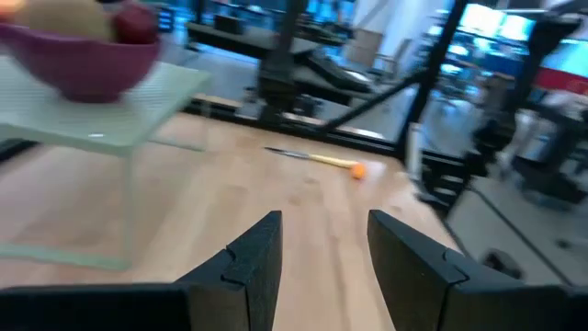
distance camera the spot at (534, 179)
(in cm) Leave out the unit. 317.9
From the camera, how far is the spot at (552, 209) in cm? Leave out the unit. 304.5
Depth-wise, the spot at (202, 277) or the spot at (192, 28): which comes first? spot at (202, 277)
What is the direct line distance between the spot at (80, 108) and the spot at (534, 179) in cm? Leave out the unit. 401.4
